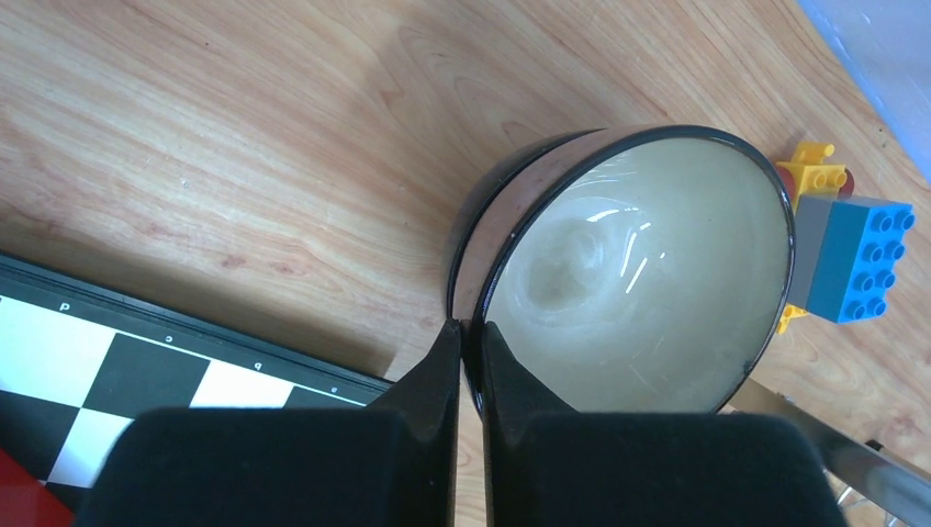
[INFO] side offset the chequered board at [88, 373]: 14.9 centimetres to the left
